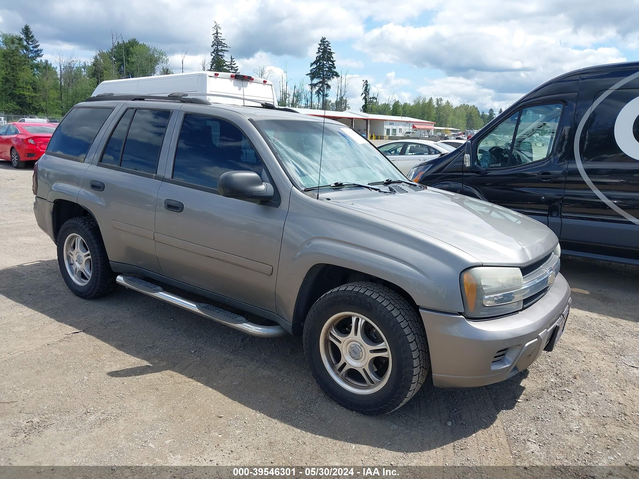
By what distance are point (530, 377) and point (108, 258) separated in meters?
3.79

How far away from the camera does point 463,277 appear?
282 centimetres

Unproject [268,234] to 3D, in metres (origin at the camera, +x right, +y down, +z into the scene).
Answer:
(-0.35, -0.04, 3.50)

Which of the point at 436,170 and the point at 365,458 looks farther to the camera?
the point at 436,170

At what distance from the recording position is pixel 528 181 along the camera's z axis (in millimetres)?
6262

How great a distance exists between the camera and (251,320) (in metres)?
4.59

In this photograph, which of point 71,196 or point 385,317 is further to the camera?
point 71,196

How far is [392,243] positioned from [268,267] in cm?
95

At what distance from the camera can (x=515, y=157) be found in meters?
6.43

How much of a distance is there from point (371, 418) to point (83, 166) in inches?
142

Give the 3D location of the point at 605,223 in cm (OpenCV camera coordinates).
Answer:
(323, -18, 570)

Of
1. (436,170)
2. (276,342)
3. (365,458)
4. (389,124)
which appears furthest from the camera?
(389,124)

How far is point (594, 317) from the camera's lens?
16.0 ft

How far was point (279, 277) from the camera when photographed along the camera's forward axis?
11.4ft

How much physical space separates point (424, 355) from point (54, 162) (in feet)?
13.9

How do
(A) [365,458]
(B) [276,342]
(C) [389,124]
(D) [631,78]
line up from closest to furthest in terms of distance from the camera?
(A) [365,458], (B) [276,342], (D) [631,78], (C) [389,124]

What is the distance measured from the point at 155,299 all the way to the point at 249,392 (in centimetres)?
215

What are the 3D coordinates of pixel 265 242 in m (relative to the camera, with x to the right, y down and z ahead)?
(-0.37, 0.02, 3.51)

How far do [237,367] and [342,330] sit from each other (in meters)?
0.93

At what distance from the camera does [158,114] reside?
4.43 m

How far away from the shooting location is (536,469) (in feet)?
8.93

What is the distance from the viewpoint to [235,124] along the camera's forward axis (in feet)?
12.8

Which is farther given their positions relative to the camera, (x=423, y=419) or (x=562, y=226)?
(x=562, y=226)
